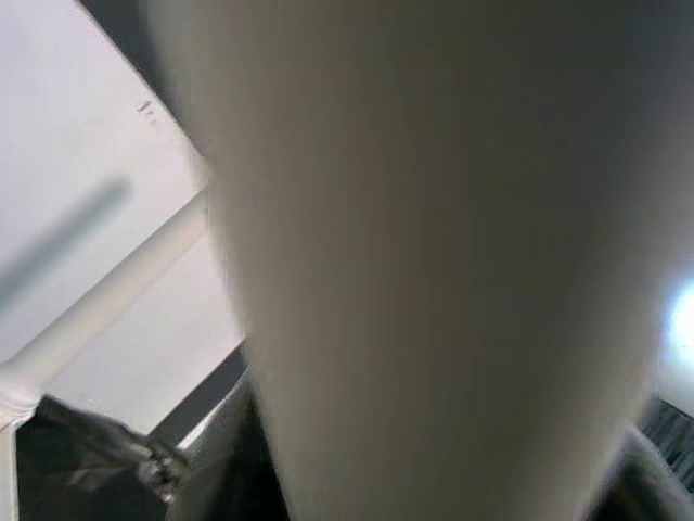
Between the spot at 79,326 and the spot at 290,401, the one that lies farther from the camera is the spot at 79,326.
The depth of the spot at 438,411 is 6.0 cm.
Measured from the camera, the spot at 630,112 is 6.3 cm away.
The picture puts the spot at 50,33 at a depth of 35.8 cm.
